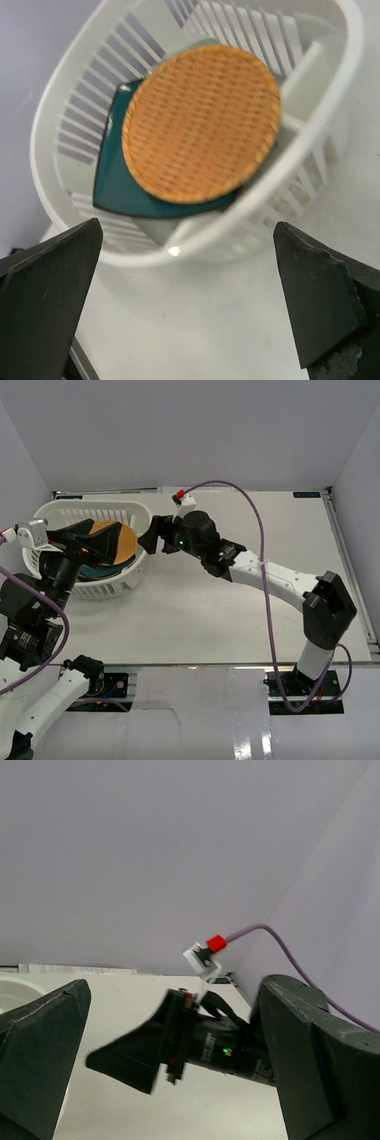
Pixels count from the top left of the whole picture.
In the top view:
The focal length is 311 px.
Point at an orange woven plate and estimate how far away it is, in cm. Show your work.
Pixel: (199, 122)
Edges: (140, 186), (262, 63)
Size in the image = √((262 - 140)² + (186 - 63)²) = 173 px
Actual size ≈ 17.7 cm
Distance = focal length · actual size / size in the image = 311 · 17.7 / 173 = 31.8 cm
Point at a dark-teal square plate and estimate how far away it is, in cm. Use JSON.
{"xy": [115, 185], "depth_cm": 35.6}
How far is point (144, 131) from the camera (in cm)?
35.6
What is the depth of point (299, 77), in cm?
30.7
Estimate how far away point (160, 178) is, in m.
0.327
